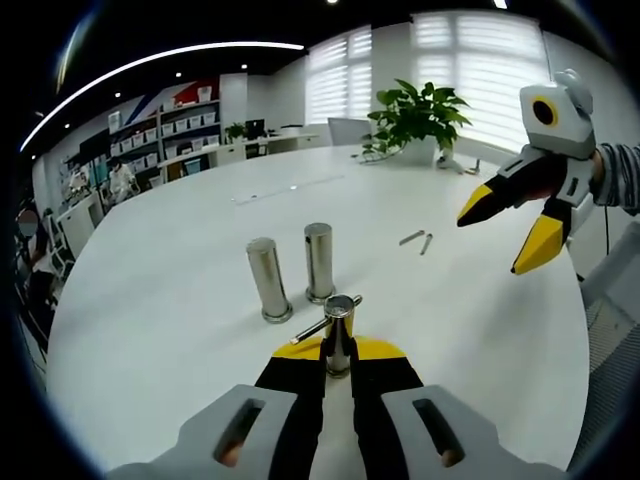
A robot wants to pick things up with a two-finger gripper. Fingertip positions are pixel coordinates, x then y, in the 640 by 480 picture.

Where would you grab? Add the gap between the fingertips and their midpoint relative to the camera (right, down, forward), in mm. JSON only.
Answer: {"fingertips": [[240, 288], [297, 274]], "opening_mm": 42, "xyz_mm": [-46, 26, 143]}

